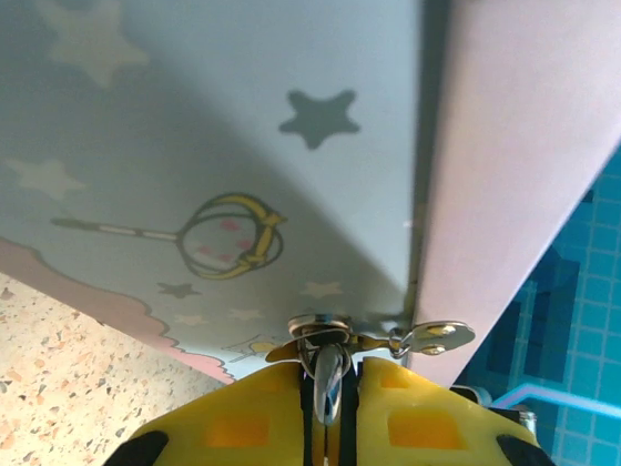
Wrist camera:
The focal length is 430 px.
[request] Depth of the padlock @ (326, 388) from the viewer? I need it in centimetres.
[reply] 6.8 centimetres
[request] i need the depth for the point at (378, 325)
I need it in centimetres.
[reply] 8.4 centimetres
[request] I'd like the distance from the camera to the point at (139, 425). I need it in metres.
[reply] 0.168 metres
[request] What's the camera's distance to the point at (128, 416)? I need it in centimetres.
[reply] 15.8 centimetres
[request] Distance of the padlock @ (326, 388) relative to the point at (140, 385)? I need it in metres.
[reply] 0.118 metres
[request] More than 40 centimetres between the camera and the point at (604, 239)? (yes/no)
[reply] yes
